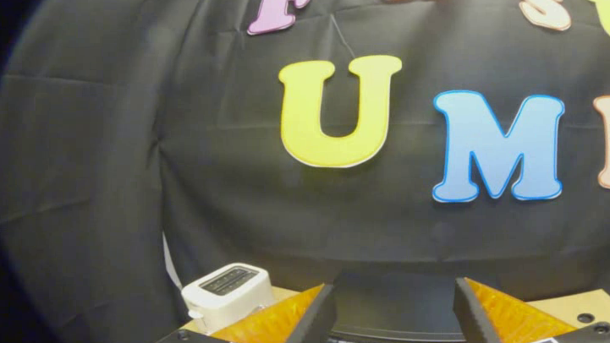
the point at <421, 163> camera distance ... 24 in.
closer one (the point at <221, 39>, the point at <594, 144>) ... The point at <594, 144>.
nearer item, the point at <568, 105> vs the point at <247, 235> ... The point at <568, 105>.
